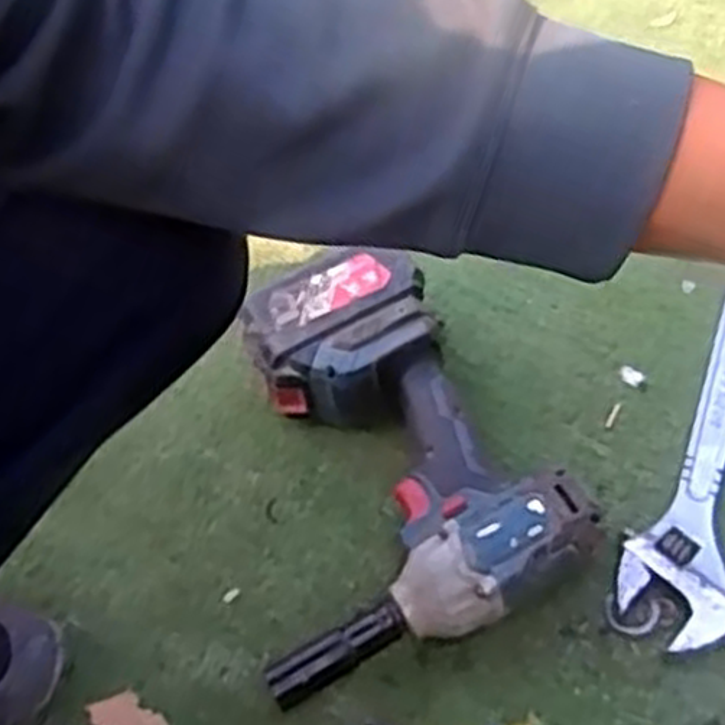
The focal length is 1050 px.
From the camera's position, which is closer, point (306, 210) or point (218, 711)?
point (306, 210)

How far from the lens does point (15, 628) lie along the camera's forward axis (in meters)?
0.62

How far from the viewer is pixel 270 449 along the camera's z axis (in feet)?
2.34

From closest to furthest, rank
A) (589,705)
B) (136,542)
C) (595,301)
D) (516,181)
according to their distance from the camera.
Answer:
(516,181), (589,705), (136,542), (595,301)

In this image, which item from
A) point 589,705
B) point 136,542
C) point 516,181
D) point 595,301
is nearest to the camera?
point 516,181

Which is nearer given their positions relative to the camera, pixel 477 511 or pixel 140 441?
pixel 477 511

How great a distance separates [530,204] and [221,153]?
0.10 m

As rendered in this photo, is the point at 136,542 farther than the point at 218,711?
Yes

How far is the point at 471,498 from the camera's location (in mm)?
619

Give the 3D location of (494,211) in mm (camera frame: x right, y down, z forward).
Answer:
(40, -46, 314)

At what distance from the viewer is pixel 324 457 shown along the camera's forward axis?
70.8 centimetres

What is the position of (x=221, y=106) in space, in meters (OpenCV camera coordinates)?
(-0.041, -0.076, 0.307)

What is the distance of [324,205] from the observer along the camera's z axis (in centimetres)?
32.4

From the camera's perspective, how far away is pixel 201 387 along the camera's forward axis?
75.6 cm

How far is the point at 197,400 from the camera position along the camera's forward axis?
75.0 centimetres

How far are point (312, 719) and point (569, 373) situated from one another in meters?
0.29

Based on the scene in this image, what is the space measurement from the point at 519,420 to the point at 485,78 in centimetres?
44.4

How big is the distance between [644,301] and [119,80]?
1.772 ft

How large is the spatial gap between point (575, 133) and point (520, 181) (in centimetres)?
2.1

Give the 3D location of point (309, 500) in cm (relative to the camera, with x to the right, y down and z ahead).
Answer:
(-3.3, 8.8, 68.8)

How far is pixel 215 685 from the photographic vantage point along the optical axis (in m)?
0.62

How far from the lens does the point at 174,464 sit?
725 millimetres

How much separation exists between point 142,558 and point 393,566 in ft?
0.52
